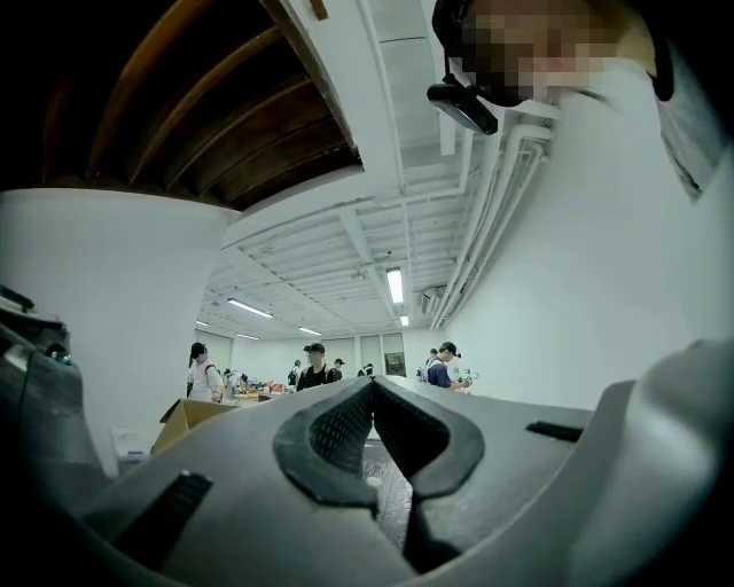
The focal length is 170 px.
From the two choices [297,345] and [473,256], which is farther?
[297,345]

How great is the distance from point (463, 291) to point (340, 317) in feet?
10.224

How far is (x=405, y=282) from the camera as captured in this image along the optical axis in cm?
294.8

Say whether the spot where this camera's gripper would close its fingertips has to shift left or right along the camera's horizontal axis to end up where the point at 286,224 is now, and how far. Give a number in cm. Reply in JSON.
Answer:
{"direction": "left", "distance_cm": 78.8}

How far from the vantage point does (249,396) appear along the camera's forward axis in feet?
12.879

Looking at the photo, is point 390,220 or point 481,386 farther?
point 481,386

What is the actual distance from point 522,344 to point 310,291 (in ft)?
11.456

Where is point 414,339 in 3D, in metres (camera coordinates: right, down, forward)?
(1.274, 1.332, 4.684)

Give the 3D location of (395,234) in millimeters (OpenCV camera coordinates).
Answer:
(323, -726, 2083)

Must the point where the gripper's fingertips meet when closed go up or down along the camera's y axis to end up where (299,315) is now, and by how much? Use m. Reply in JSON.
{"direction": "down", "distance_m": 0.563}

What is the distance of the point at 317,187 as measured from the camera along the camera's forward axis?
46.38 inches

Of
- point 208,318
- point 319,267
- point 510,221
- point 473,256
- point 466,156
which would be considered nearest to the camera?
point 466,156

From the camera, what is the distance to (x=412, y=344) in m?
4.629

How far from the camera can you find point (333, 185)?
3.849 ft

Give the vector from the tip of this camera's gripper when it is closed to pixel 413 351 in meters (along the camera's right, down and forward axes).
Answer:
(1.205, 1.564, 4.426)

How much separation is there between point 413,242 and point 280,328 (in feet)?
14.013

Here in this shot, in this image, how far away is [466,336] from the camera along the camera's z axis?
3.463 metres

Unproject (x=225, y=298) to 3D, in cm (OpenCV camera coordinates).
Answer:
(-329.2, 14.0, 330.4)

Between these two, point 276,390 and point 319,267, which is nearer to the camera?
point 319,267

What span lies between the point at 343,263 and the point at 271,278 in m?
1.303

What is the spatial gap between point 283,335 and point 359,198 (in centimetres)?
484.5

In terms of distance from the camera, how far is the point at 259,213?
132.4cm

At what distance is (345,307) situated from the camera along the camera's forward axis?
4.225 m

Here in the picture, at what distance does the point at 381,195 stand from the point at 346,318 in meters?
4.005

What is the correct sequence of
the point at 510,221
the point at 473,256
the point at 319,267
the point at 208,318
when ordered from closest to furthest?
the point at 510,221
the point at 473,256
the point at 319,267
the point at 208,318

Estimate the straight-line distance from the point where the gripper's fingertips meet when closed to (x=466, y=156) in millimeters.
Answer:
1389

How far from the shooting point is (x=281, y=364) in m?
4.409
